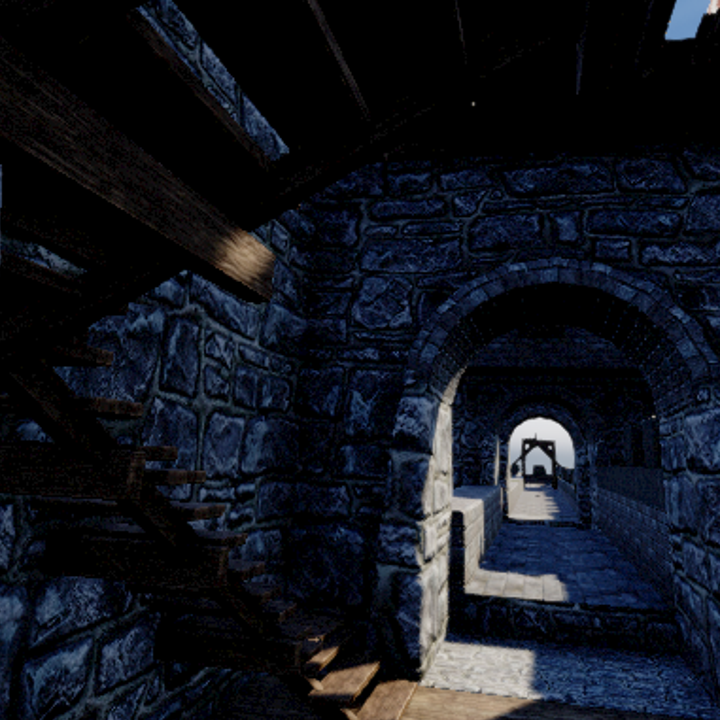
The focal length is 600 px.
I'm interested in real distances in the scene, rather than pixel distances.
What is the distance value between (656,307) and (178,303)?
16.0 feet

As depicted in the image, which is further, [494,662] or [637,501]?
[637,501]

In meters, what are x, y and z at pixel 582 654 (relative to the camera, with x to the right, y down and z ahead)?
(2.68, 3.42, 7.66)

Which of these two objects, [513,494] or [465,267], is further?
[513,494]

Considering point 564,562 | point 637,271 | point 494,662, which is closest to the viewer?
point 637,271

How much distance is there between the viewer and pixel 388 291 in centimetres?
733

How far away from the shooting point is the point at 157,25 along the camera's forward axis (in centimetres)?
444

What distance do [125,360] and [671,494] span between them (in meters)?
6.54

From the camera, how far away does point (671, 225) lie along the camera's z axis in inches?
256

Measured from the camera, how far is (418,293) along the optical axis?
722 cm

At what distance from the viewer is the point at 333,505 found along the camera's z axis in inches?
280

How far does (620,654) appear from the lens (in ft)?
25.2

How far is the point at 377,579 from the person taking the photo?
6.65m

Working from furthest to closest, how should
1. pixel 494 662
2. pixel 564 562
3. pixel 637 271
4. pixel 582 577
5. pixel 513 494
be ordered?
1. pixel 513 494
2. pixel 564 562
3. pixel 582 577
4. pixel 494 662
5. pixel 637 271

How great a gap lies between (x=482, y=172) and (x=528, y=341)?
37.5ft

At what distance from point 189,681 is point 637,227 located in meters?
6.20

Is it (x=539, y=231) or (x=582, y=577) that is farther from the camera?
(x=582, y=577)

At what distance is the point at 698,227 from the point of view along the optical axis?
643cm

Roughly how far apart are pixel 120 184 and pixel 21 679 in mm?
3322

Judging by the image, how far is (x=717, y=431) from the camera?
590 cm

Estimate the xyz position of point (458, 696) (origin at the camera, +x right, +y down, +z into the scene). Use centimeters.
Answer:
(96, 313, 629)

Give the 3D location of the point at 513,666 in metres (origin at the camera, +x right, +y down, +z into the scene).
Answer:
(1.73, 3.31, 7.21)

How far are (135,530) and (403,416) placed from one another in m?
3.41
